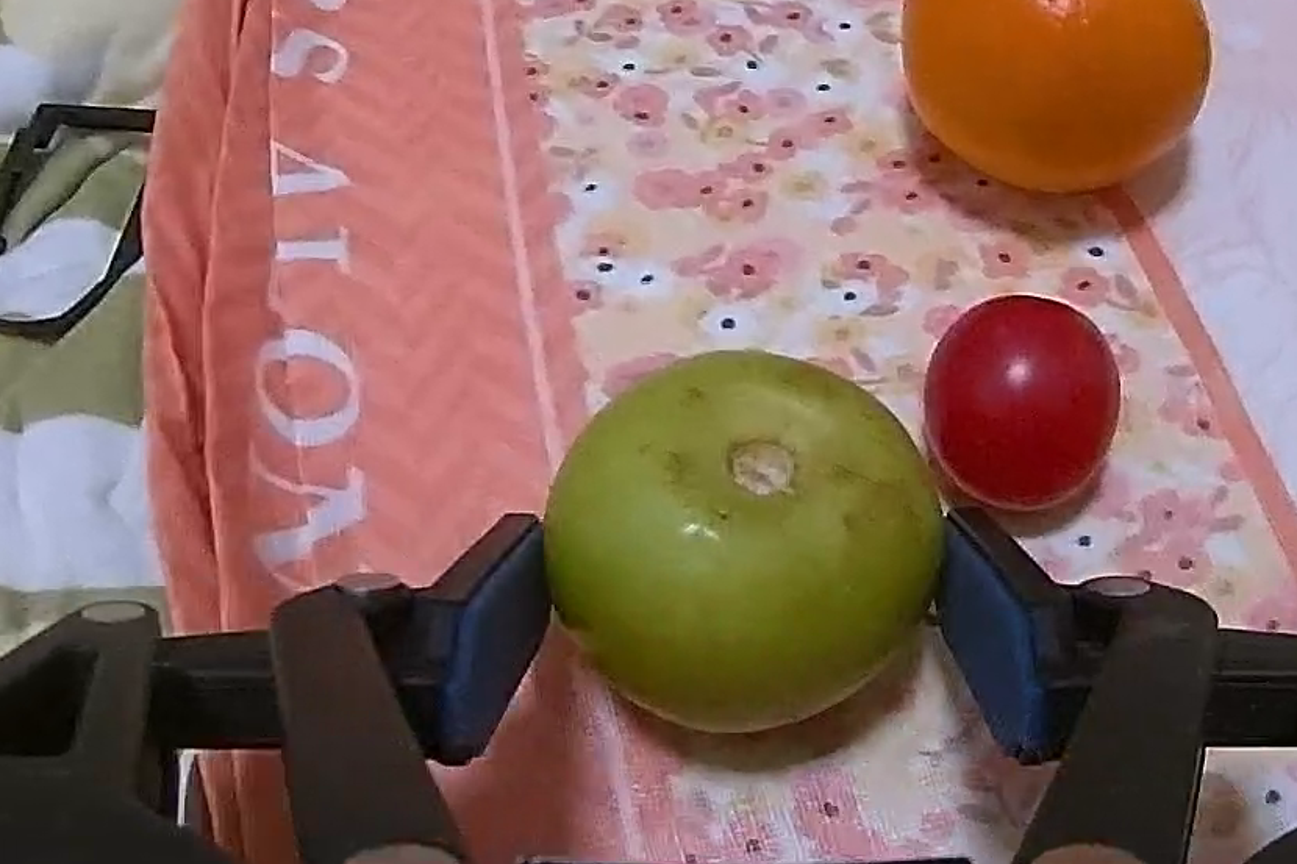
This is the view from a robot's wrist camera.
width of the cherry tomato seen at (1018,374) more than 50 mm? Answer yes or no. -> No.
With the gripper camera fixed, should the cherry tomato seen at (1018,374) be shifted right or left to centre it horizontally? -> Left.
